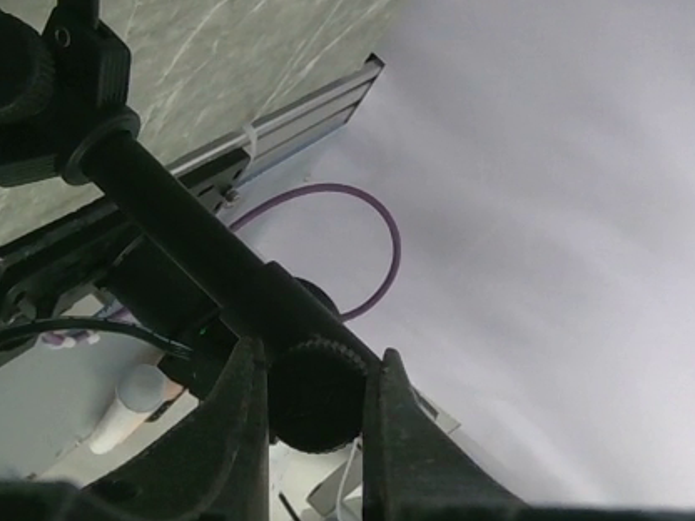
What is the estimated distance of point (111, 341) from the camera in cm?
60.4

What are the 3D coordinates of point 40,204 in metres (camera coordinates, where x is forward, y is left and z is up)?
(0.332, 0.141, 0.026)

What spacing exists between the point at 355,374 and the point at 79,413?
2.174 ft

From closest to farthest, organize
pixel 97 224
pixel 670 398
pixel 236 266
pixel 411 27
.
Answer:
pixel 236 266
pixel 97 224
pixel 411 27
pixel 670 398

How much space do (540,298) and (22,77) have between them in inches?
22.04

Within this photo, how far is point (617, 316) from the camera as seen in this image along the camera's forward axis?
2.038 ft

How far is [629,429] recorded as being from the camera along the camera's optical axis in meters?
0.666

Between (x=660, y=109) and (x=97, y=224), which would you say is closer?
(x=97, y=224)

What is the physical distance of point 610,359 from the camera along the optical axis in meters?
0.643

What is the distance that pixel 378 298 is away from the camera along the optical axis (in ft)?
2.375

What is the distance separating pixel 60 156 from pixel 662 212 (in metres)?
0.507

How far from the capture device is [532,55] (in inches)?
21.91

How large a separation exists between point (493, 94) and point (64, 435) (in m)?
0.531

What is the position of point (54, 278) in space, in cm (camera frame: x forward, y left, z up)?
(38.2, 15.5, -0.9)

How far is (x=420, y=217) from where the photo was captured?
67.7cm

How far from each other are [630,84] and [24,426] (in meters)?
0.541

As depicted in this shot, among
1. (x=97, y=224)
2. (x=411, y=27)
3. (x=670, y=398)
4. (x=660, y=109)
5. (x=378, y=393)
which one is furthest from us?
(x=670, y=398)

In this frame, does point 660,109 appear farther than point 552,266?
No

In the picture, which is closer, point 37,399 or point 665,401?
point 37,399

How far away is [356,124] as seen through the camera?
0.664 m

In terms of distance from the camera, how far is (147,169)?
16.4 centimetres

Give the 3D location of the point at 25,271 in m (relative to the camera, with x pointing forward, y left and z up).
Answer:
(0.354, 0.157, -0.005)

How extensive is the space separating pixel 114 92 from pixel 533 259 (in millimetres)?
518
